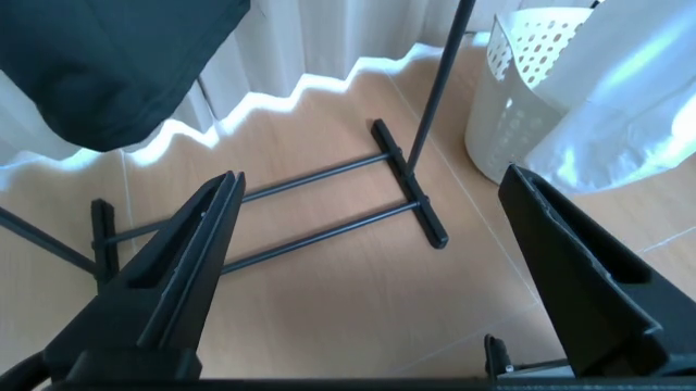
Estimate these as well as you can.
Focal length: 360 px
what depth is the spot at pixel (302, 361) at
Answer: 756 millimeters
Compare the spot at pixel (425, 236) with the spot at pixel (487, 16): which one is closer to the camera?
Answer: the spot at pixel (425, 236)
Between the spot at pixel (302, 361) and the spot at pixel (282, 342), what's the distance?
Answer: 60 millimeters
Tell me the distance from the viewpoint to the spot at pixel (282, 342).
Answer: 774 millimeters
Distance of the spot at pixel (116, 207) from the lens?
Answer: 922 millimeters
